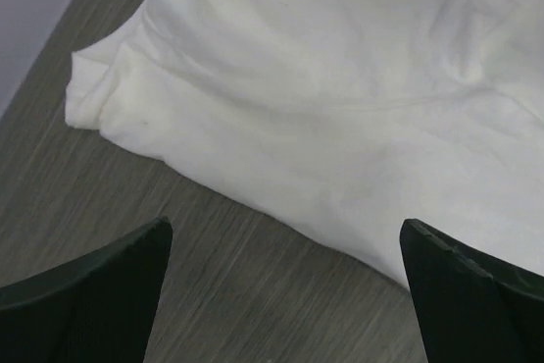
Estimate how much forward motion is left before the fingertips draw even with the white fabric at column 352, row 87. 90 mm
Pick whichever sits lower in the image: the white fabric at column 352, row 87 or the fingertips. the fingertips
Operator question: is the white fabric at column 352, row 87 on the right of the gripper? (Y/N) Y
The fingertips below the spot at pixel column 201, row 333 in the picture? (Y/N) N
